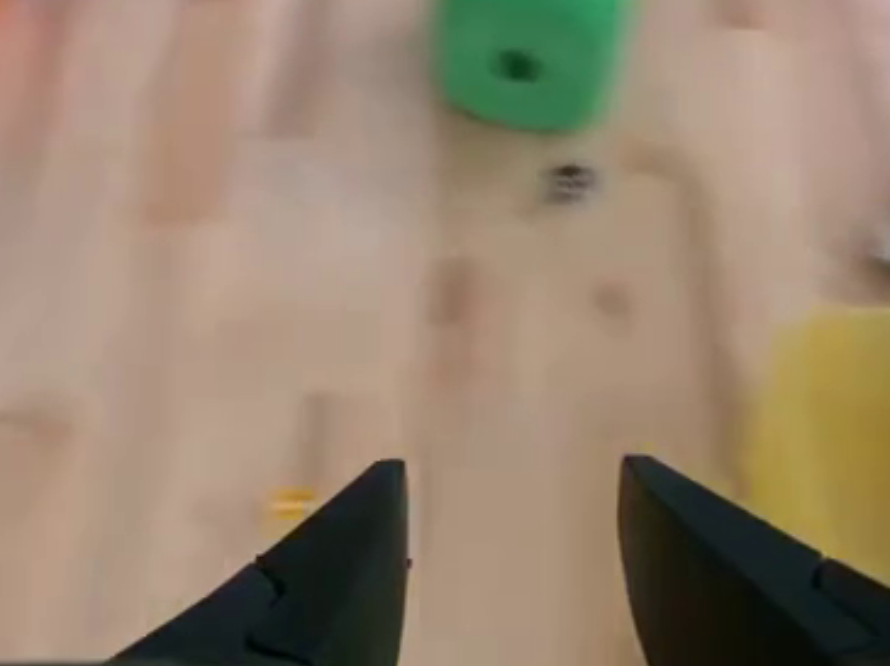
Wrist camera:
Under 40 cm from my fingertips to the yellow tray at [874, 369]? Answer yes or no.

yes

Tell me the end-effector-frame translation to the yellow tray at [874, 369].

14.0 cm right, 4.4 cm down and 17.3 cm forward

